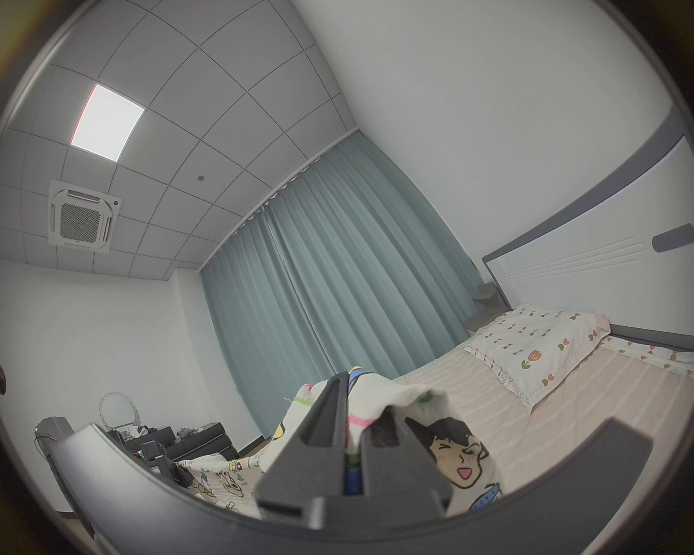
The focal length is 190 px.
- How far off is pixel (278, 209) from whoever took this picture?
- 224.8 cm
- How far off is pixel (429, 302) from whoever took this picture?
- 157.2 cm
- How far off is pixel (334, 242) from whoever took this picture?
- 192.0 cm
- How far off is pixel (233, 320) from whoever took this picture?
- 235.8 cm
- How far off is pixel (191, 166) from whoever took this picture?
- 134.6 cm
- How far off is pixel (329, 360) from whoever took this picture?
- 181.7 cm
